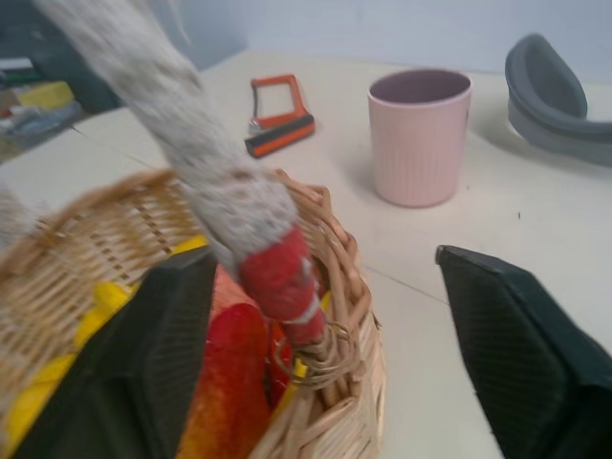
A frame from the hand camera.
How much distance lies between the spot at pixel <182, 401> and the spot at pixel <113, 205>, point to point?
a. 40.6 centimetres
b. 19.5 centimetres
b. 19.5 centimetres
distance from camera to the spot at pixel <258, 294>?
a. 7.6 centimetres
b. 4.8 centimetres
a. 7.6 centimetres
The spot at pixel <113, 205> farther than the spot at pixel <182, 401> by?
a. 27.2 centimetres
b. 16.3 centimetres
b. 16.3 centimetres
What's the camera's distance to the spot at pixel <94, 236>?
a. 23.3 centimetres
b. 11.8 centimetres
c. 6.0 centimetres
d. 3.0 centimetres
a. 23.3 centimetres
From where the camera sits, does the spot at pixel <519, 347> lie nearer than the spot at pixel <314, 361>?
a. No
b. Yes
b. Yes
What's the z-distance of the spot at pixel <237, 201> from the camera?
a. 3.8 centimetres
b. 6.7 centimetres
c. 12.0 centimetres
d. 21.3 centimetres
b. 6.7 centimetres
If you measured straight from the spot at pixel <314, 361> to the spot at pixel <237, 201> with a ruler, what would you get?
a. 5.6 centimetres
b. 11.7 centimetres
a. 5.6 centimetres
How far apart, point to point, are the spot at pixel <94, 236> and the spot at pixel <258, 294>?
a. 19.7 centimetres
b. 6.0 centimetres
c. 10.9 centimetres
a. 19.7 centimetres
